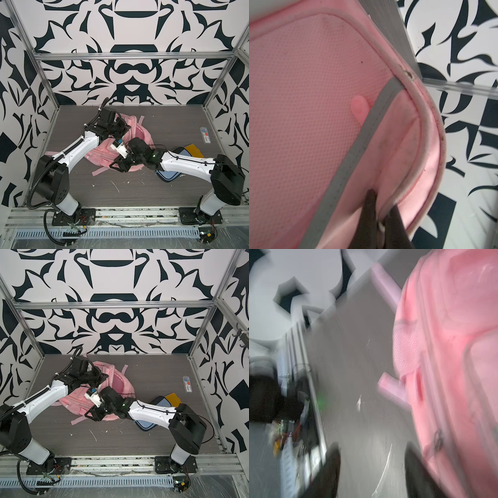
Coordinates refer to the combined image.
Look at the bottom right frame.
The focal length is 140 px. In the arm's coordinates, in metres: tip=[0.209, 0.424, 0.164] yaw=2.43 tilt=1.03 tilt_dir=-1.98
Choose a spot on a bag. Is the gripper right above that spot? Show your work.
Bag: at (494, 367)
Going straight down, the gripper lands at: (416, 453)
Offset right in the image ≈ 0.092 m
Offset up in the image ≈ 0.053 m
Image right, in the arm's axes = (cos(yaw), sin(yaw)) = (cos(2.43), sin(2.43)) = (-0.757, 0.653)
Image up, in the arm's axes = (-sin(yaw), cos(yaw)) = (-0.653, -0.757)
Move = offset right · image right + offset up · image up = 0.092 · (-0.757, 0.653) + 0.053 · (-0.653, -0.757) = (-0.104, 0.020) m
Target = tip + move = (0.209, 0.424) + (-0.104, 0.020) = (0.105, 0.444) m
Length of the move = √((-0.104)² + 0.020²) = 0.106 m
Lined up (within 0.02 m)? 0.106 ≥ 0.02, so no
